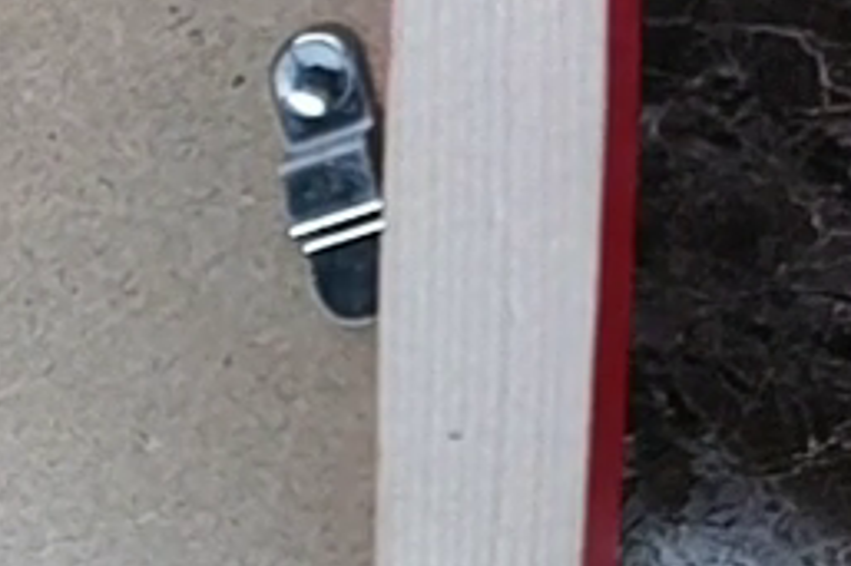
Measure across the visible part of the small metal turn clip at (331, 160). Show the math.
Actual size ≈ 3.0 cm
Edges: (315, 27), (352, 323)
Size in the image = √((352 - 315)² + (323 - 27)²) = 298 px
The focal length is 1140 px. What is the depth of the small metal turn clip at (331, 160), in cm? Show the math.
Depth = focal length · actual size / size in the image = 1140 · 3.0 / 298 = 11.5 cm
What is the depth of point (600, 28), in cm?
7.1
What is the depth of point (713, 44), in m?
0.12
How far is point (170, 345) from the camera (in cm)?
11.9
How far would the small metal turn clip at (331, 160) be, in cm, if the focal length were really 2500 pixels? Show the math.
Depth = focal length · actual size / size in the image = 2500 · 3.0 / 298 = 25.2 cm
